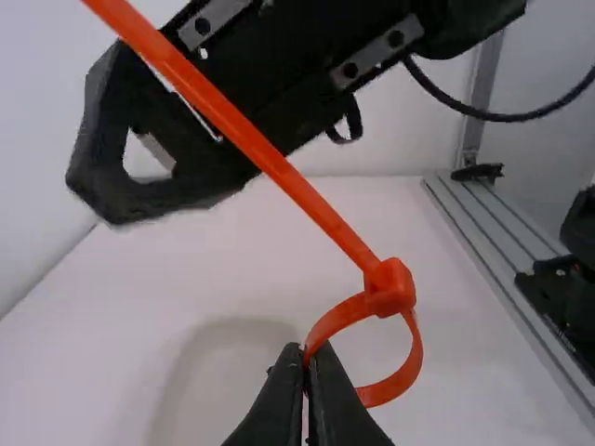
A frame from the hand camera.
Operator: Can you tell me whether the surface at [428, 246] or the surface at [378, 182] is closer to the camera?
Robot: the surface at [428, 246]
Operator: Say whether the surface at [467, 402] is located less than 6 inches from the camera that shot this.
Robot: no
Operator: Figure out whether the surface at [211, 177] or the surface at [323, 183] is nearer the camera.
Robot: the surface at [211, 177]
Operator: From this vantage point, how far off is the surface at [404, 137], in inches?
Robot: ~33.0 inches
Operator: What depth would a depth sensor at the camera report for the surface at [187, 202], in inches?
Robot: ~4.3 inches
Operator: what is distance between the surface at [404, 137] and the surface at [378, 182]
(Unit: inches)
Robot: ~4.7 inches
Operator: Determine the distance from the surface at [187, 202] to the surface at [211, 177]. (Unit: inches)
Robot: ~0.9 inches
